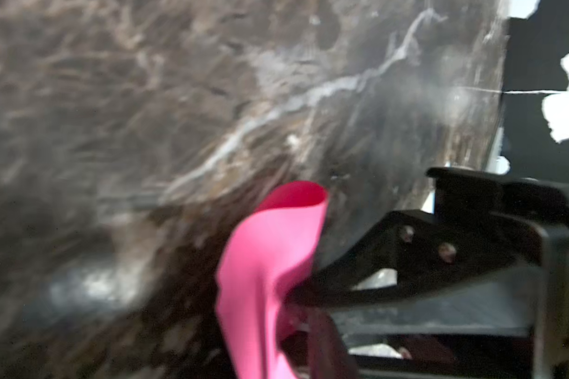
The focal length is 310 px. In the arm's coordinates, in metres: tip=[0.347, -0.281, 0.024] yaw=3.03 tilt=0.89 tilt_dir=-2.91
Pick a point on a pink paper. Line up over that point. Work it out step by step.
Pink paper: pixel (269, 249)
Spot straight below the gripper: (281, 328)
Gap right in the image ≈ -0.005 m
Gap up in the image ≈ 0.026 m
Image right, in the arm's axes = (cos(yaw), sin(yaw)) = (cos(3.03), sin(3.03)) = (-0.994, 0.111)
Image up, in the arm's axes = (-sin(yaw), cos(yaw)) = (-0.111, -0.994)
Move = gap right × image right + gap up × image up = -0.005 × (-0.994, 0.111) + 0.026 × (-0.111, -0.994) = (0.002, -0.026) m
New position = tip + move = (0.347, -0.281) + (0.002, -0.026) = (0.349, -0.307) m
Distance to move = √(0.002² + (-0.026)²) = 0.026 m
Lined up before moving (within 0.02 m)? 0.026 ≥ 0.02, so no
